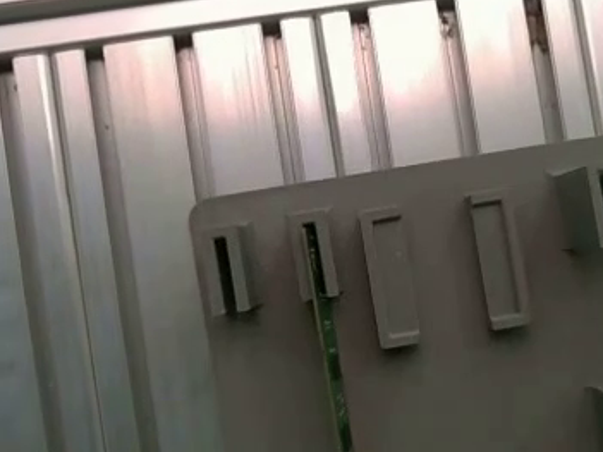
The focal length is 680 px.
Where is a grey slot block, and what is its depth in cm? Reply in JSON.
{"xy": [490, 212], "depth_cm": 28.8}
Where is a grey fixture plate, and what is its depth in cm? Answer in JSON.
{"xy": [483, 384], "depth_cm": 29.5}
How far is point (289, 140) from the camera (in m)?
0.307
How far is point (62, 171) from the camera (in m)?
0.301
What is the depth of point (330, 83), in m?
0.306
